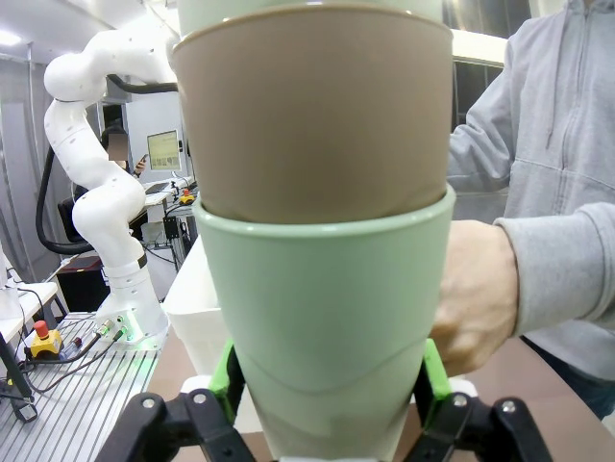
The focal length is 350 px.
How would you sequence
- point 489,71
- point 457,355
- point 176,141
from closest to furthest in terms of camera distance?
point 457,355 → point 176,141 → point 489,71

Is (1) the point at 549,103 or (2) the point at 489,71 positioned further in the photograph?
(2) the point at 489,71

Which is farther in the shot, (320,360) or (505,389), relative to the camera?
(505,389)

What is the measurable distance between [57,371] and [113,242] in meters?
0.379

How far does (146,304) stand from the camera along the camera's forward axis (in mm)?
804

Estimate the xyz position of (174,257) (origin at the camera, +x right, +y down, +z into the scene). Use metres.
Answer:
(-0.992, 0.096, 2.441)

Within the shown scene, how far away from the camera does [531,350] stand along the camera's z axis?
45.5 centimetres

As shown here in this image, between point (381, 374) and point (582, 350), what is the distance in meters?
0.479

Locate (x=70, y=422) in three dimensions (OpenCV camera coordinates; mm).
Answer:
(-486, 364, 520)

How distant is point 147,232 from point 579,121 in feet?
8.655

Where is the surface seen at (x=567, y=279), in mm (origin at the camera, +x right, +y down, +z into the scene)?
(168, 23, 177)

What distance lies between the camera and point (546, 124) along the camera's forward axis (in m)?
0.392

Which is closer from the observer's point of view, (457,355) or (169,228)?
(457,355)

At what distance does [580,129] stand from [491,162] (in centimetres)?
20.6

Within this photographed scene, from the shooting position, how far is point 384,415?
100 mm

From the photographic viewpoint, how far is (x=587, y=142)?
0.321 metres

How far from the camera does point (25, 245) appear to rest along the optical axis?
10.107 feet

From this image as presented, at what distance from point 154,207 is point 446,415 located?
2599mm

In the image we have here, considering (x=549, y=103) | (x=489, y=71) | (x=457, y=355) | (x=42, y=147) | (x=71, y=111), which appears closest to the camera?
(x=457, y=355)

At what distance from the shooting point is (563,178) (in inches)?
14.76

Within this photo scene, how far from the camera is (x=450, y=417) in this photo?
0.084 m

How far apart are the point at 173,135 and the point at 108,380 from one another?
273.4 cm

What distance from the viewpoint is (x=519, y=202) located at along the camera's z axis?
0.481m
